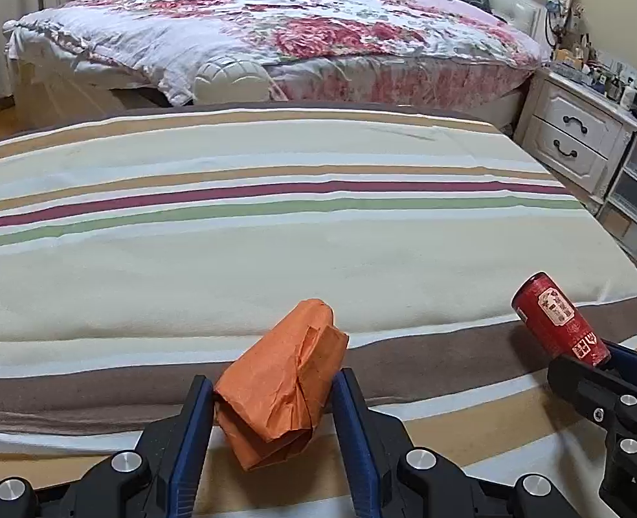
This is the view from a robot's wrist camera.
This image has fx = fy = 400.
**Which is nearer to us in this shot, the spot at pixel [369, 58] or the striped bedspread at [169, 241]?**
It looks like the striped bedspread at [169, 241] is nearer.

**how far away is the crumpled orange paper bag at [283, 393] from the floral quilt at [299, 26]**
About 69.3 cm, straight-line.

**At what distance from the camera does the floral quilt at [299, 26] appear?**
Depth: 62.9 cm.

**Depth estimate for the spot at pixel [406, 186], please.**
The depth is 26.5 cm.

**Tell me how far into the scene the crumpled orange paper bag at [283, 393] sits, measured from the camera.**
Roughly 10.6 cm.

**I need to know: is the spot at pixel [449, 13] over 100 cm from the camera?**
yes

